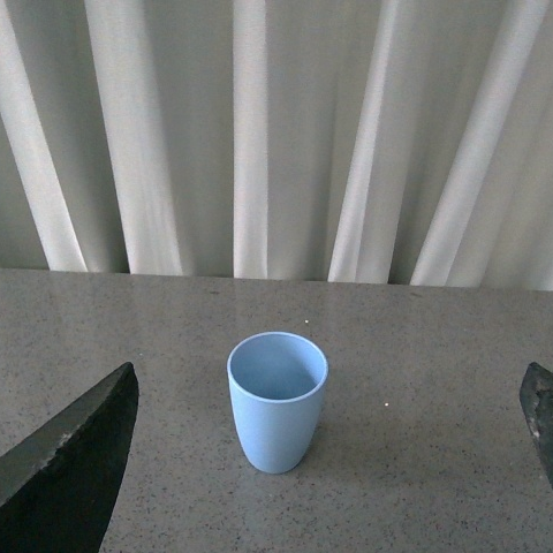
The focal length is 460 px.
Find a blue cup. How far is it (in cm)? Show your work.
Location: (278, 369)
Opposite edges: (277, 332), (277, 472)
Size in pixels = 472 - 332 = 140 px
Real size ≈ 11.8 cm
Distance = focal length × real size / size in pixels = 460 × 11.8 / 140 = 38.8 cm
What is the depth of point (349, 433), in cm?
43.1
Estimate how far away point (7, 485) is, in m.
0.064
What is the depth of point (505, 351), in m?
0.537
